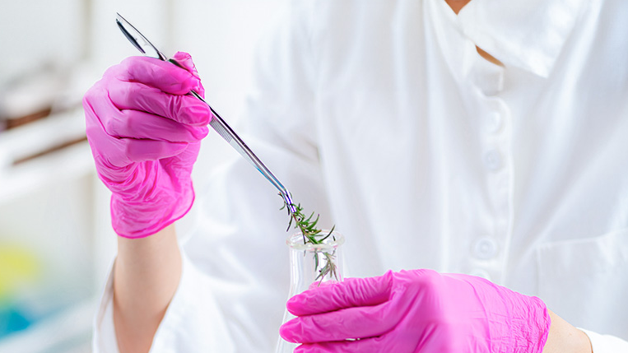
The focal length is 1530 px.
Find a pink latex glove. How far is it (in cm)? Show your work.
Location: (420, 332)
Endpoints: (283, 324), (546, 340)
Size in pixels = √((546 − 283)² + (340 − 324)²) = 263 px
Physical size ≈ 20.1 cm
Distance from the camera = focal length × physical size / size in pixels = 1530 × 20.1 / 263 = 116.9 cm
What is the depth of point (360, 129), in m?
1.51
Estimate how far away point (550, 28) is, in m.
1.39
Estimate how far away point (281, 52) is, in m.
1.55
